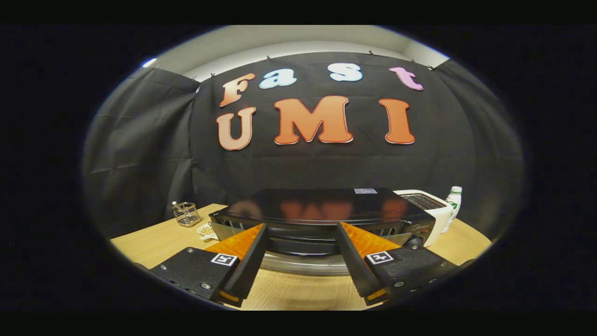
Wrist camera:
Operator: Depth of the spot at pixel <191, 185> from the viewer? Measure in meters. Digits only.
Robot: 0.793
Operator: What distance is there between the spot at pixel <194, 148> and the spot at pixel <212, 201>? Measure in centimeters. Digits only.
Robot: 44.1
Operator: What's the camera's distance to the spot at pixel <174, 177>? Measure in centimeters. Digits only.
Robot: 65.7
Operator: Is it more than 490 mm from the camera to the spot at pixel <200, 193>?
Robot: yes
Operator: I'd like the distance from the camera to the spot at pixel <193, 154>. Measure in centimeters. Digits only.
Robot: 77.2
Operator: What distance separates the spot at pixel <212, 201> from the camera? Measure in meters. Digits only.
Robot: 0.896
